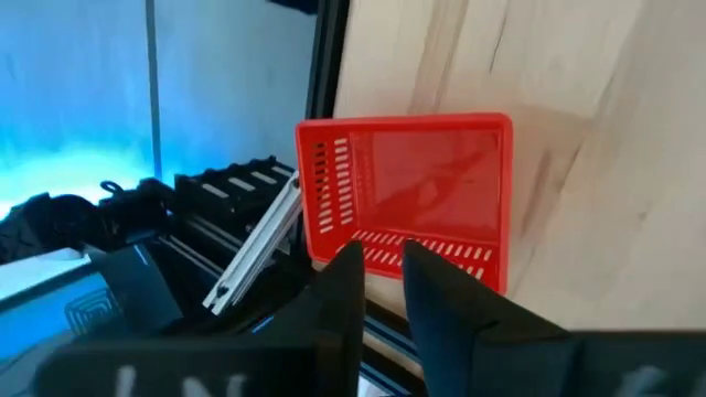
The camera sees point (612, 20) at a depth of 7.9 inches.
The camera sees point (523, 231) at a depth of 10.1 inches.
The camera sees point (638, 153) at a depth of 8.2 inches.
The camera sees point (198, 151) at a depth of 70.8 inches.
